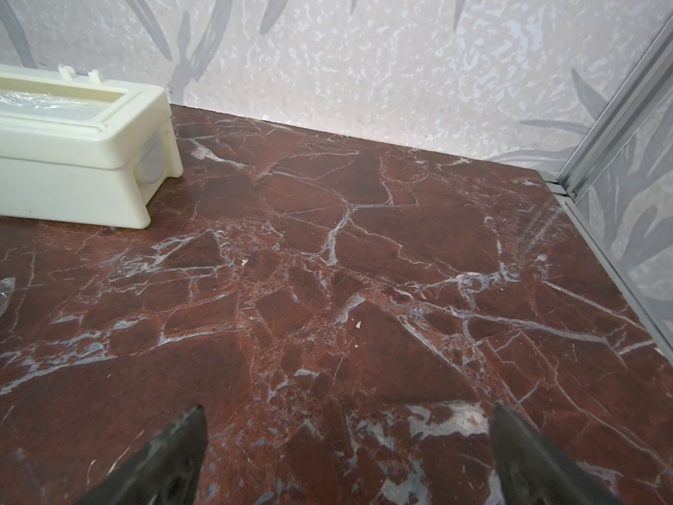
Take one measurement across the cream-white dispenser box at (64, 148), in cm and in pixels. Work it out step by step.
Physical size ≈ 11.4 cm
Edges: (57, 220), (72, 69)
Size in the image = √((72 − 57)² + (220 − 69)²) = 152 px
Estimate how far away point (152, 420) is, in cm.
15.2
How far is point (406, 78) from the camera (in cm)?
38.4
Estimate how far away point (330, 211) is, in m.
0.287
